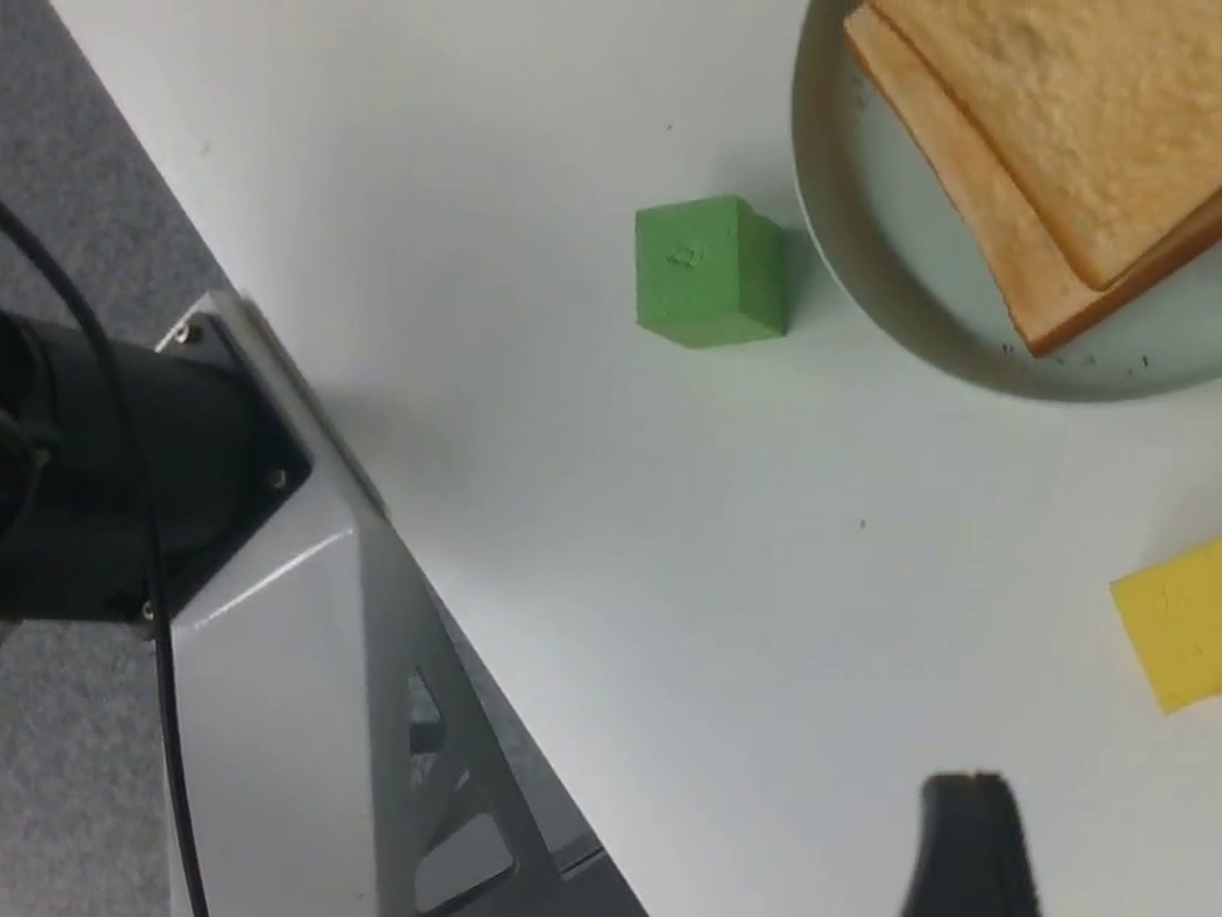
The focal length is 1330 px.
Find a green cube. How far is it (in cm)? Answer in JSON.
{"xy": [713, 281], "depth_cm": 38.6}
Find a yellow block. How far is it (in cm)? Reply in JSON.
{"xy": [1196, 604], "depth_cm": 32.9}
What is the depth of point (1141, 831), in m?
0.364
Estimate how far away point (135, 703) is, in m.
1.752
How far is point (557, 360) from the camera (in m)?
0.449
